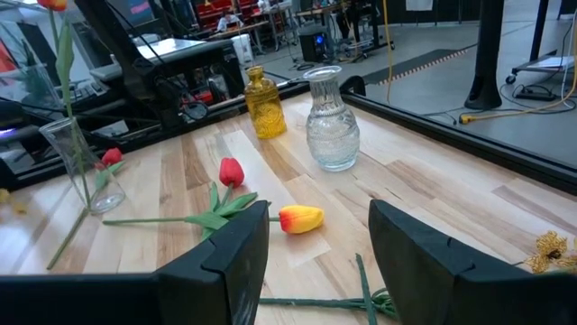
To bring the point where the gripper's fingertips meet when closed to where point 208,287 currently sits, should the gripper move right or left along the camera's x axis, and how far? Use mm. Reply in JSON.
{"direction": "left", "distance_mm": 25}

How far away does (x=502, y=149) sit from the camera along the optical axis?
0.35 m

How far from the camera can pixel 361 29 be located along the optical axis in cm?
513.8

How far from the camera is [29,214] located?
0.49m

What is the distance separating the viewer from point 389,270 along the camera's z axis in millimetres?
87

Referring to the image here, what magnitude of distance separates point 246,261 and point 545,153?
2.36 meters

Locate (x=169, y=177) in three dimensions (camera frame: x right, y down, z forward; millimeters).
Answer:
(-218, 23, 507)

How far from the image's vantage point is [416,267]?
7.2 centimetres

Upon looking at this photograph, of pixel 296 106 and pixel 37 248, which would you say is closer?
pixel 37 248

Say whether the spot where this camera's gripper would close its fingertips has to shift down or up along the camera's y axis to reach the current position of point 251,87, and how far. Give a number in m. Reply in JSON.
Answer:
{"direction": "up", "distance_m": 0.159}

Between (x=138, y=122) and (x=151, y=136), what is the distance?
32.3 centimetres

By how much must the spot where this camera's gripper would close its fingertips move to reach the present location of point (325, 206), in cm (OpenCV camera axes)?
(2.9, 3.2, 23.8)

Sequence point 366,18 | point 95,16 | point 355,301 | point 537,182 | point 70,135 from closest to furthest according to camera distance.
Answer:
1. point 355,301
2. point 537,182
3. point 70,135
4. point 95,16
5. point 366,18

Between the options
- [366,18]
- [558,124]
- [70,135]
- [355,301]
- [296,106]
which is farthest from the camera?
[366,18]

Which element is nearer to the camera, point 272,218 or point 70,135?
point 272,218

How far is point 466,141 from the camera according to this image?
38.0 centimetres

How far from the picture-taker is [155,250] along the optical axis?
34.1 centimetres

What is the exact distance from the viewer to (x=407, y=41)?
522.0 cm

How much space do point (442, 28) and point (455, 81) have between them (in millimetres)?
3027

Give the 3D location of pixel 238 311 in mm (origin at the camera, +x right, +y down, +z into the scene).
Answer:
(-13, 34, 66)

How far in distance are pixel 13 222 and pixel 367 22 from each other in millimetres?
5622

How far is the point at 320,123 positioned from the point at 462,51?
187.69 inches

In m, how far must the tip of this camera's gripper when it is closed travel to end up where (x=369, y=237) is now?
0.20

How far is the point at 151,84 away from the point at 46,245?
37.7cm

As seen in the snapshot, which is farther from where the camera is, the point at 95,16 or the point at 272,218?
the point at 95,16

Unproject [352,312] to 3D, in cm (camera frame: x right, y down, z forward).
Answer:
(4.6, 11.6, 22.4)

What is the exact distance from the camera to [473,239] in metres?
0.26
